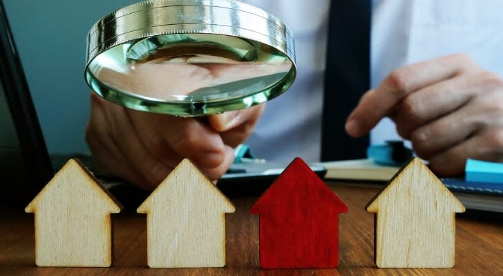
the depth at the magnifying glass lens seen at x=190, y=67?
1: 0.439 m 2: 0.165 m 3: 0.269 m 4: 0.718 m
3
